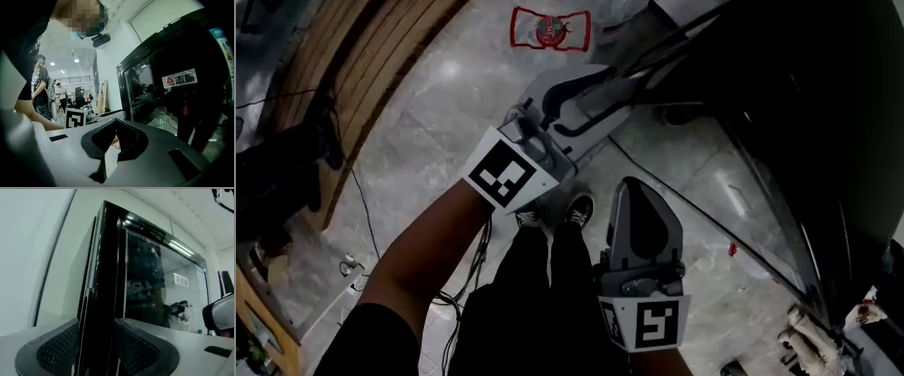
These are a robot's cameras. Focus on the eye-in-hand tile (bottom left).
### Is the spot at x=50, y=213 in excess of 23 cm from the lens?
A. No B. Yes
B

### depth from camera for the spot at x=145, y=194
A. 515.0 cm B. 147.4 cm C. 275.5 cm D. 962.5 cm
B

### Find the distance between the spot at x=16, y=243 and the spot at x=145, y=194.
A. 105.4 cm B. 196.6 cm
B

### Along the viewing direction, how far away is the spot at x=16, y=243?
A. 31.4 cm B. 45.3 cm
B

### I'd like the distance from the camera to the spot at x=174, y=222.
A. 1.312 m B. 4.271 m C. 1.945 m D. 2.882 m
C

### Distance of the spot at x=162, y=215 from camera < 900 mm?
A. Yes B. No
B

